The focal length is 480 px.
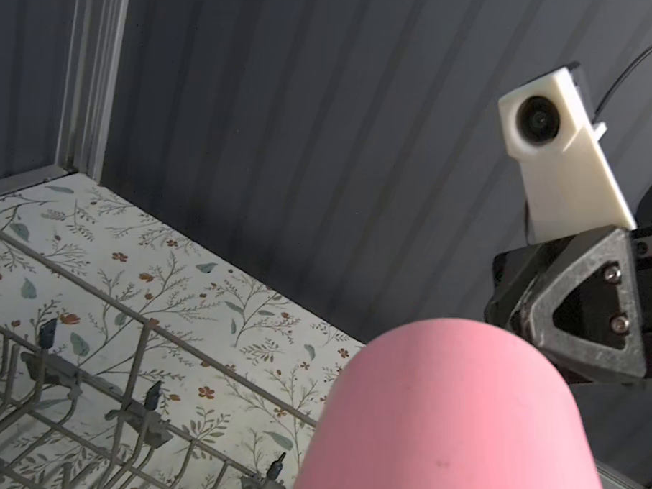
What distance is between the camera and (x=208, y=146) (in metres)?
0.74

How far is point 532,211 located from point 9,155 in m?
0.70

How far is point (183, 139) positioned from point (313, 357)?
1.098 feet

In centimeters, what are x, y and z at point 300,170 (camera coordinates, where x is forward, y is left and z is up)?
(70.5, 2.6, 9.0)

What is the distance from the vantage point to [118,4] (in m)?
0.71

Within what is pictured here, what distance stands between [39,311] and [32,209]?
0.16 metres

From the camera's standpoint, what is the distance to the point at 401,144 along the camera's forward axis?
2.099ft

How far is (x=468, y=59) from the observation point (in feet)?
1.89

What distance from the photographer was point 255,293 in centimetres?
70.9

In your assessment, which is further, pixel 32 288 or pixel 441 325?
pixel 32 288

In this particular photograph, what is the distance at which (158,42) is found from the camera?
0.72m

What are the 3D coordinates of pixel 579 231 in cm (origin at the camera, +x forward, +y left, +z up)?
(22.3, -12.6, 0.8)

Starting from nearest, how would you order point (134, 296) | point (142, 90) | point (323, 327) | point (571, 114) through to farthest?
point (571, 114), point (134, 296), point (323, 327), point (142, 90)

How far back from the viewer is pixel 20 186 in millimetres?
722

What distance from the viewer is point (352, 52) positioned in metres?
0.63

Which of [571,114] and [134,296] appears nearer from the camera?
[571,114]

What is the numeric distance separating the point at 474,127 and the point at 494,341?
1.772 ft

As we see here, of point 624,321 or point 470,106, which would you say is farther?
point 470,106

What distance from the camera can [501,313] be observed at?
18.8cm

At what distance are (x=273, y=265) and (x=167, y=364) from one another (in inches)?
9.92

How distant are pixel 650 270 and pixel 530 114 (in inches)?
3.52

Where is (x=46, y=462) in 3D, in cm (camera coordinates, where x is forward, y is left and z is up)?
(44.0, 22.1, -16.9)

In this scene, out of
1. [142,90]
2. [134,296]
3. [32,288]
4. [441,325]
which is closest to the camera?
[441,325]
